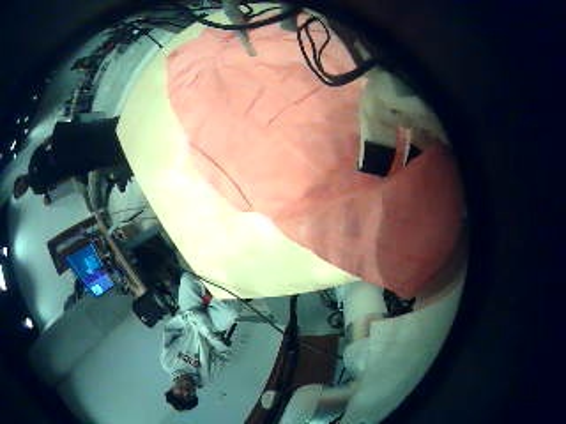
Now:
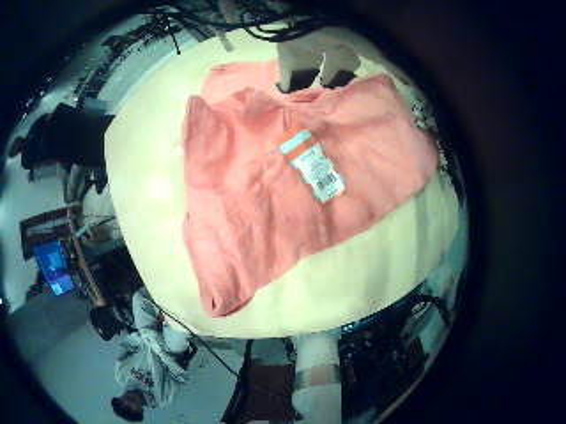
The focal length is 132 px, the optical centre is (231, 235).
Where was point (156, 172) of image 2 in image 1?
[179, 144]
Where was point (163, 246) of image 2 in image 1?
[198, 213]
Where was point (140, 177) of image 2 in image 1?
[163, 154]
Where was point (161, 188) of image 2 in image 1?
[187, 156]
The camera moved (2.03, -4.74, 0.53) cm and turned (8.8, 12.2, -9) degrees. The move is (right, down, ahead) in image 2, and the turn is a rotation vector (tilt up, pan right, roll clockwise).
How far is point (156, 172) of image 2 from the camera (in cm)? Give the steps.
In image 1: (179, 144)
Lens distortion: too large to triangulate
Estimated depth ≈ 23.3 cm
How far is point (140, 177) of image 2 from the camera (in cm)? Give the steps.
In image 1: (163, 154)
Lens distortion: too large to triangulate
Estimated depth ≈ 25.2 cm
